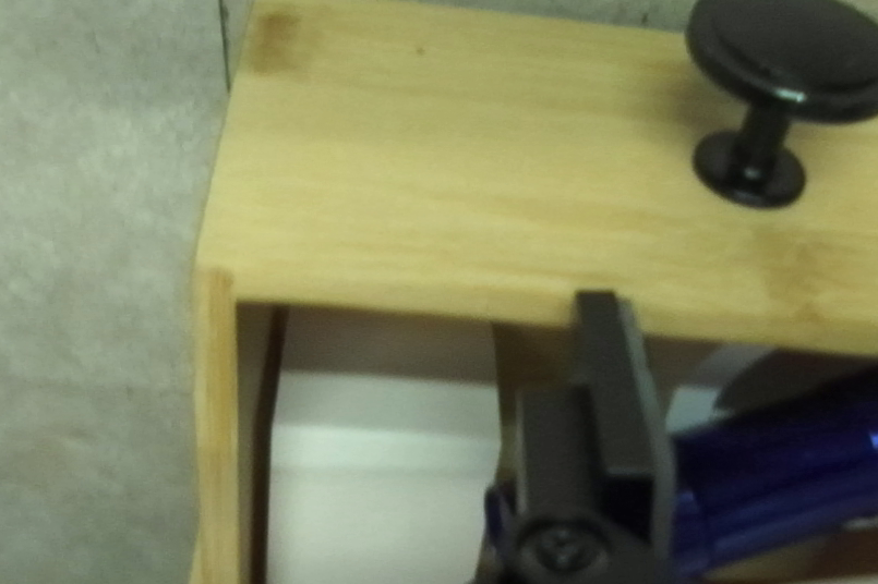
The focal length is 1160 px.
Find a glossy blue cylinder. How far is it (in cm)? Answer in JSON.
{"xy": [825, 459], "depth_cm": 19.7}
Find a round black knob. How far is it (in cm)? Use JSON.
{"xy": [788, 47], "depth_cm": 15.7}
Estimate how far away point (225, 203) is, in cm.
15.4
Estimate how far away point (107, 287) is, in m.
0.252
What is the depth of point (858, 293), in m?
0.160
